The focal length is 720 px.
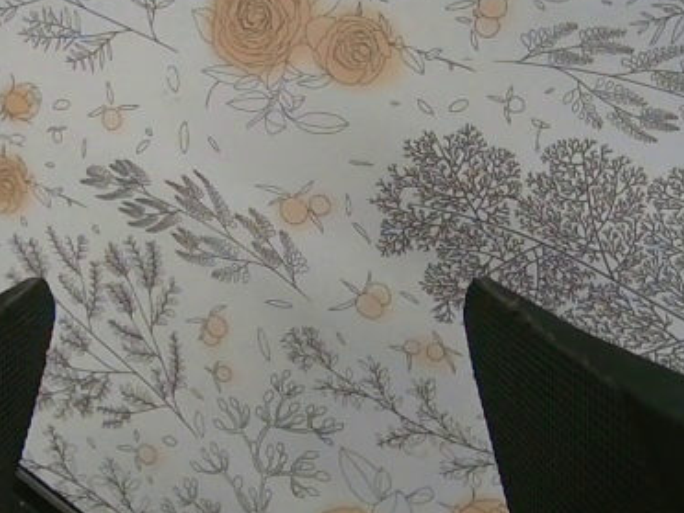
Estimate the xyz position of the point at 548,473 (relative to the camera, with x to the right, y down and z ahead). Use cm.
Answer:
(3.0, 3.2, 11.2)

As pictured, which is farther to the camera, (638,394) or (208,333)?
(208,333)

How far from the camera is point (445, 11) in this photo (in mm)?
265

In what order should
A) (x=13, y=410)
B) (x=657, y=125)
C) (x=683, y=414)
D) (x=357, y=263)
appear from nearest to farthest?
(x=683, y=414) < (x=13, y=410) < (x=657, y=125) < (x=357, y=263)

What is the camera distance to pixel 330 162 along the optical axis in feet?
0.93

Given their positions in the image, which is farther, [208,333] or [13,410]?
[208,333]

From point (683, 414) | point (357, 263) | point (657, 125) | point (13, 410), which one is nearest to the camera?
point (683, 414)

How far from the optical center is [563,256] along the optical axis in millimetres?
271

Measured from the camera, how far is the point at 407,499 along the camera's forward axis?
0.30m

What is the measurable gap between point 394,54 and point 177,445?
189mm

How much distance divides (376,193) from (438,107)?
0.04 metres

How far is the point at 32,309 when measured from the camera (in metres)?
0.13

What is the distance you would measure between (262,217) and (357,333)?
0.06 m

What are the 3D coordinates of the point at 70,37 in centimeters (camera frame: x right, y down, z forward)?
(-11.7, -9.5, 29.7)

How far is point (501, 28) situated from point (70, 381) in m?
0.24

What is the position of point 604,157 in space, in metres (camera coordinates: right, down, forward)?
(0.092, -0.035, 0.263)

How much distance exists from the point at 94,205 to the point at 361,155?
12.0 centimetres

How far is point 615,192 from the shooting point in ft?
0.86

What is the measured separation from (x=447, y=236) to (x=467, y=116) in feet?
0.15

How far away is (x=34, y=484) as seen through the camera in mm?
337

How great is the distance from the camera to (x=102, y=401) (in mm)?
322

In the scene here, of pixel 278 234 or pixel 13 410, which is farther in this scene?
pixel 278 234

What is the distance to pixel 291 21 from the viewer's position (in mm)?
277
